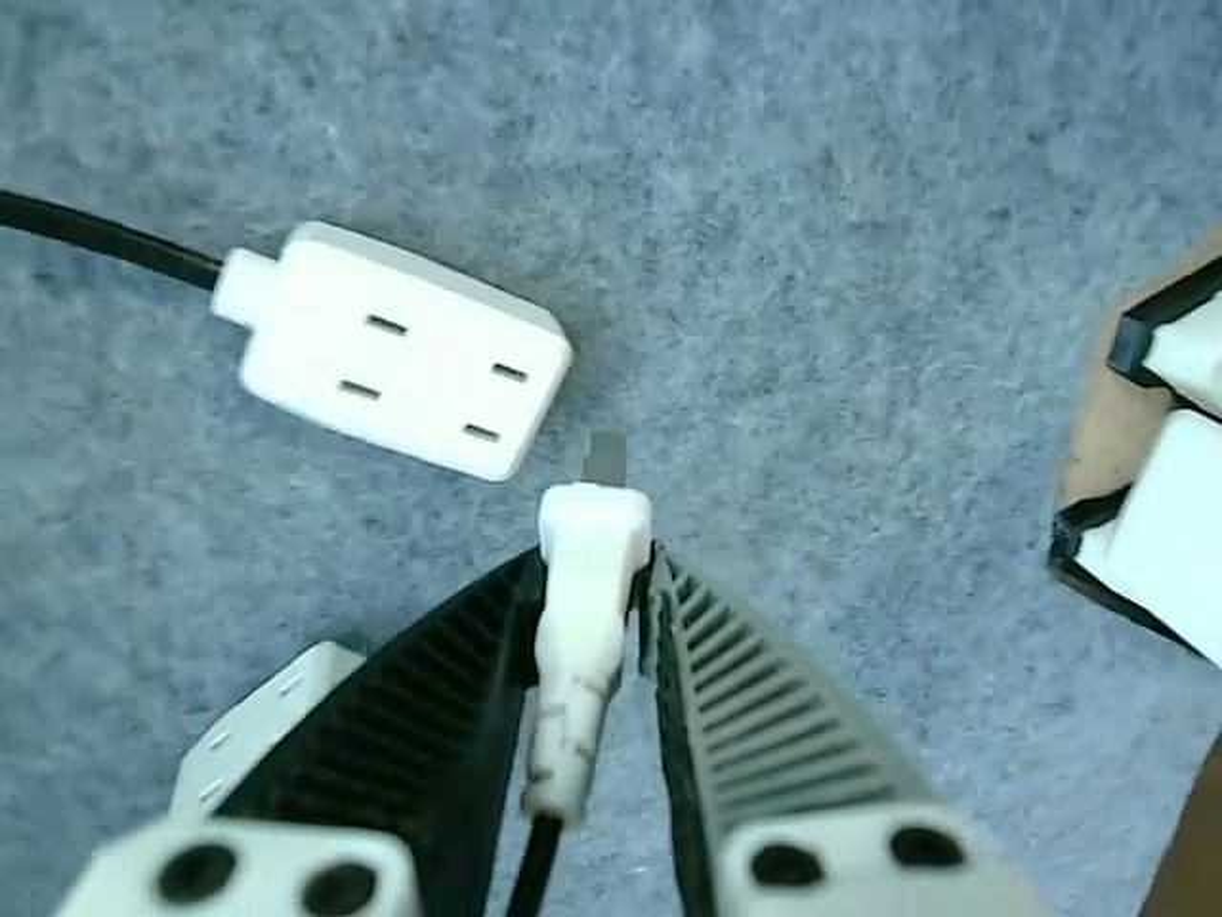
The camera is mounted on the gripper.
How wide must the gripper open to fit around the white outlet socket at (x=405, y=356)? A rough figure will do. 32 mm
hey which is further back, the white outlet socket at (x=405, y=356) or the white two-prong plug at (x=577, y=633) the white outlet socket
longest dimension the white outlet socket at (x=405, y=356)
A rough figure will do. 56 mm
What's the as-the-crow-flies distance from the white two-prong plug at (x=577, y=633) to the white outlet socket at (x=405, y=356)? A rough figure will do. 56 mm
